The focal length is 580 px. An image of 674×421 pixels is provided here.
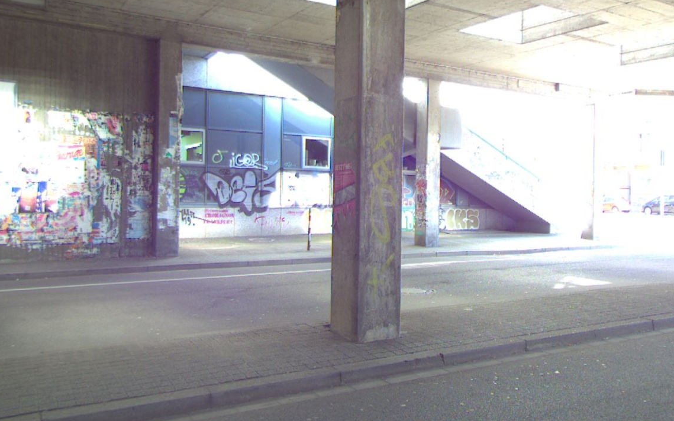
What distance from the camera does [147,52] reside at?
12.3 meters

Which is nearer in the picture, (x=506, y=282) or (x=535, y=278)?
(x=506, y=282)

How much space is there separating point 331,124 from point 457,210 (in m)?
16.3

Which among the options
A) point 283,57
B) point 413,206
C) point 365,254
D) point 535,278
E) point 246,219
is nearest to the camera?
point 365,254

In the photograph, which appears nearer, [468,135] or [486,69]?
[486,69]

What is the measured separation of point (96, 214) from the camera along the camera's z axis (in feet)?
39.3

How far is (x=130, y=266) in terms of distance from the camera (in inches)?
437

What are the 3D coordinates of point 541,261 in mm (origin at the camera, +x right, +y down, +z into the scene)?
(4398, 1037, 12389)

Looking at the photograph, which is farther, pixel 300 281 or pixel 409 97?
pixel 409 97

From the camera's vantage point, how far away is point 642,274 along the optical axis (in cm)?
1014

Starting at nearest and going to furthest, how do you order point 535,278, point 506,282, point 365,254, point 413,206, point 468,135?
1. point 365,254
2. point 506,282
3. point 535,278
4. point 413,206
5. point 468,135

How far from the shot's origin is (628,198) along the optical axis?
52.6 m

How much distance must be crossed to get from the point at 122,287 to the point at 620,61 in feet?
44.8

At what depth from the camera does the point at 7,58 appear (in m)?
11.1

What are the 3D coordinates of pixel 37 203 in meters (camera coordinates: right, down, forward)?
(-5.75, -0.13, 11.46)

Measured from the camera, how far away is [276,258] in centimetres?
1256

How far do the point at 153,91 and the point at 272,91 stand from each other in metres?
5.57

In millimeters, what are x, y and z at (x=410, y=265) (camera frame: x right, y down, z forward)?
(1459, 1028, 11412)

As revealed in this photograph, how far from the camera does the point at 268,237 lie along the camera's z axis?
1646 centimetres

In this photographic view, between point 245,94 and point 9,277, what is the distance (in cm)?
889

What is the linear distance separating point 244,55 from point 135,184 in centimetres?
502

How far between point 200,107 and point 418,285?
9850mm

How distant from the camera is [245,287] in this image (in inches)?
347
